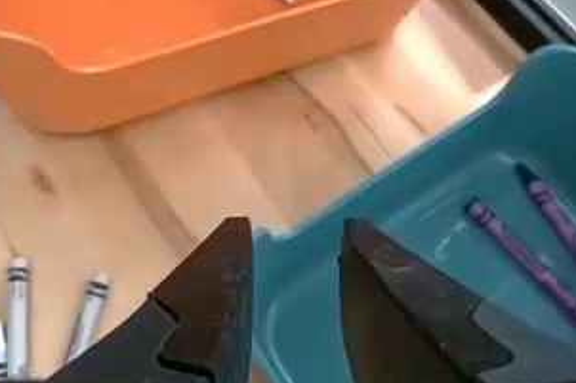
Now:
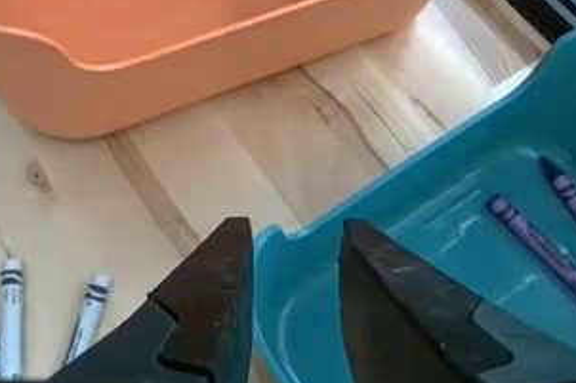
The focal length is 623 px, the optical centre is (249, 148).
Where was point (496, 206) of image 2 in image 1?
[474, 210]
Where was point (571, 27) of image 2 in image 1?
[545, 41]
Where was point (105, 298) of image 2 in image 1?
[106, 294]
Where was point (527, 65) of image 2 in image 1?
[504, 77]
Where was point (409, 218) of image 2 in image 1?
[395, 219]
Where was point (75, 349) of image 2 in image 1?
[77, 346]
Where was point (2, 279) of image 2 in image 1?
[9, 276]
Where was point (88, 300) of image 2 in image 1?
[90, 296]
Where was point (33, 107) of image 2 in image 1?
[38, 114]
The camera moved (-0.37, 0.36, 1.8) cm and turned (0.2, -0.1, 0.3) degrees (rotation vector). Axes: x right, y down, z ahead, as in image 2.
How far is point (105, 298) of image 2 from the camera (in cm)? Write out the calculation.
Same point in image 1: (106, 294)
Lens distortion: small
With the camera's turn undone = (106, 294) rotated by (-0.2, 0.1, -0.3) degrees = (108, 297)
Disparity in x = 108 - 105 = 3 px, too small to triangulate
Depth: about 27.0 cm
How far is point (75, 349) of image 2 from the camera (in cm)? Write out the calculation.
Same point in image 1: (77, 346)
Lens distortion: small
With the camera's turn undone = (77, 346) rotated by (-0.2, 0.1, -0.3) degrees = (79, 349)
Disparity in x = 79 - 75 = 4 px, too small to triangulate
Depth: about 25.8 cm
